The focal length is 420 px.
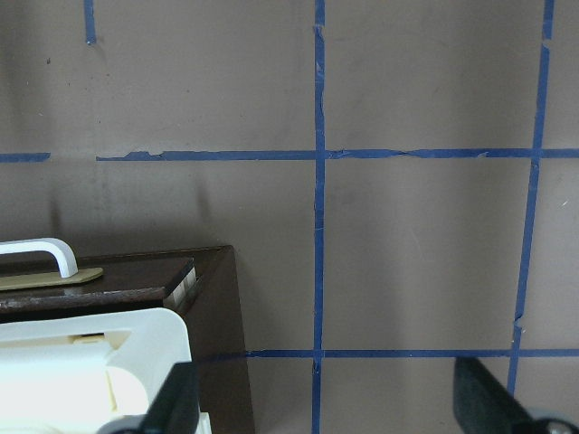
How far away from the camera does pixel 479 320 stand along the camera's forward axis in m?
0.500

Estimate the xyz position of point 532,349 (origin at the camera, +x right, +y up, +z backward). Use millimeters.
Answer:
(293, -159, -506)

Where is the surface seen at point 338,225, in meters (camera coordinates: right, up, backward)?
(0.055, -0.008, -0.481)

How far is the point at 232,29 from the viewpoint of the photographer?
44.3 cm

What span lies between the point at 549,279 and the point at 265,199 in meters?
0.345

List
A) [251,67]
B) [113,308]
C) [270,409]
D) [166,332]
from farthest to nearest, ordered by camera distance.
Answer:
[270,409], [251,67], [113,308], [166,332]

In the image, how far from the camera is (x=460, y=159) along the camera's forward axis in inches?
18.32

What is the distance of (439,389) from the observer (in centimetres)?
51.9

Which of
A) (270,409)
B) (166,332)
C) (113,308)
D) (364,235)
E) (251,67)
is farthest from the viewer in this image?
(270,409)

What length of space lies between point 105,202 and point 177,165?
0.095 meters

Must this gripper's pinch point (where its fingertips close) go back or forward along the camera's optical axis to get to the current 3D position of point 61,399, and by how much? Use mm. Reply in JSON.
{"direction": "forward", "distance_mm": 54}

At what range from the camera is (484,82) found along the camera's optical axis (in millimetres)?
449

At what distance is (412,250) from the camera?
0.486 meters

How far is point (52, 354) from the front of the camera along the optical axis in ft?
0.738

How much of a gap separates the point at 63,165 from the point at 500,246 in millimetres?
506

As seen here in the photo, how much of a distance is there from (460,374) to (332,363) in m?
0.395

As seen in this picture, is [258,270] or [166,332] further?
[258,270]

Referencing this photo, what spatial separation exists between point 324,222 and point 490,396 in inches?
14.40

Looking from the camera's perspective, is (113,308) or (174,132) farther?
(174,132)

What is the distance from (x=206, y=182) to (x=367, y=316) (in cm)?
24.6

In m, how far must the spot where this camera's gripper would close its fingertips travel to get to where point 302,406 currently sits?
0.407

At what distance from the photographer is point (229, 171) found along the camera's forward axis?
472 millimetres

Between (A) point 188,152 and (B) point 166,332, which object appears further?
(A) point 188,152

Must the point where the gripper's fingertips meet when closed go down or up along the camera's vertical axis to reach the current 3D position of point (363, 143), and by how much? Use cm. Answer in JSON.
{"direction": "up", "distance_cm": 14.1}

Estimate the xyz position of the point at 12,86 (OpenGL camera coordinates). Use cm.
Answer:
(-30.5, 14.5, -45.8)

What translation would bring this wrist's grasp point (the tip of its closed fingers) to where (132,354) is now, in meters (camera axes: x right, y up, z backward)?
(-0.095, -0.014, -0.059)

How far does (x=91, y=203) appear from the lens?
481 millimetres
